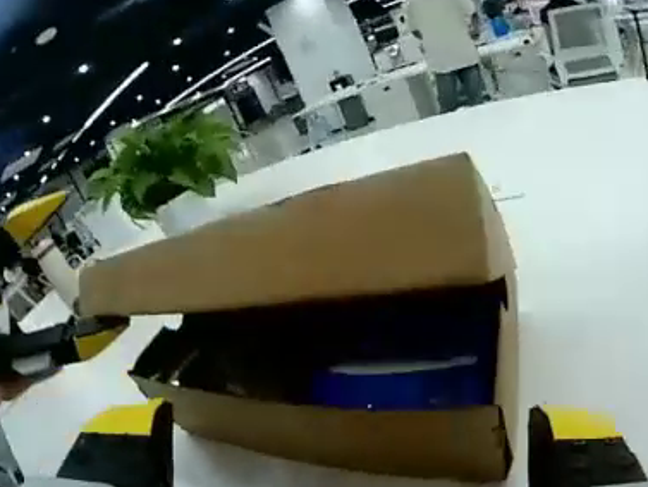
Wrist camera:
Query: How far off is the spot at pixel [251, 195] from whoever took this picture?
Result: Somewhere near 1.04 m.
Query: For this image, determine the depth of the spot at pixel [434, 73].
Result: 2.44 m or so.
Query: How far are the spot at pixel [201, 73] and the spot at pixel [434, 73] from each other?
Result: They're about 4.51 m apart.
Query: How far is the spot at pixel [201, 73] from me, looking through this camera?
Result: It's about 5.47 m away.
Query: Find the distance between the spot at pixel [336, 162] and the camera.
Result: Around 0.96 m.
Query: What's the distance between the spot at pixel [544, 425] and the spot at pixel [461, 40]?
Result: roughly 2.76 m
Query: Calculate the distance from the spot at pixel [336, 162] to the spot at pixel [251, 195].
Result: Approximately 0.27 m.
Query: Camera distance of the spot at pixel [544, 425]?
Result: 0.08 m or so.
